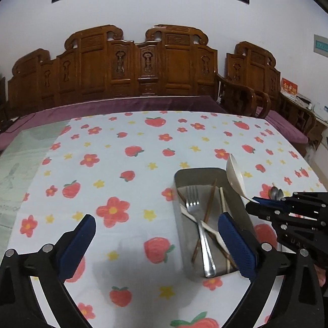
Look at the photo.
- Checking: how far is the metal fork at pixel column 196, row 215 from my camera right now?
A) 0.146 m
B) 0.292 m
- B
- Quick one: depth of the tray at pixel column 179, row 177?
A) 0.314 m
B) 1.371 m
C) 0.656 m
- A
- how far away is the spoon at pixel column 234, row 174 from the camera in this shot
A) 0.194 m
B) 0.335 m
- A
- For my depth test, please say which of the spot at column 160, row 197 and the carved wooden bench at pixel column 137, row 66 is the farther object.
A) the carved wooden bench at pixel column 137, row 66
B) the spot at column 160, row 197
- A
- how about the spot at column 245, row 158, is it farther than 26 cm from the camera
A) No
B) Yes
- B
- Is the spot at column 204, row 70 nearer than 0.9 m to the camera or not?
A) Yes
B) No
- B
